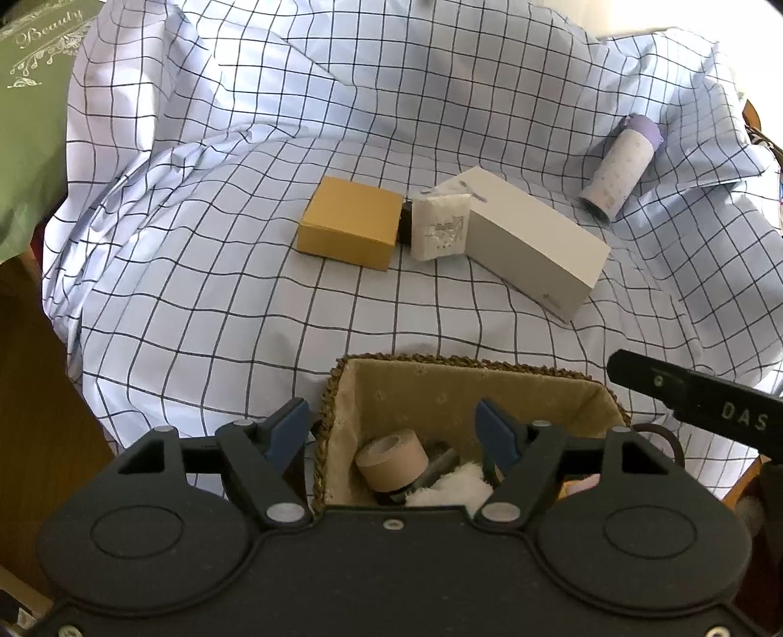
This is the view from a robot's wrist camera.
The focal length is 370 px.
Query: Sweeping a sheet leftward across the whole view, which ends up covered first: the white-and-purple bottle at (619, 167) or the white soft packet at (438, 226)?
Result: The white-and-purple bottle
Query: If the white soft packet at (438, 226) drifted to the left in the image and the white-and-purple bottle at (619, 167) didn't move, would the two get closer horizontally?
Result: No
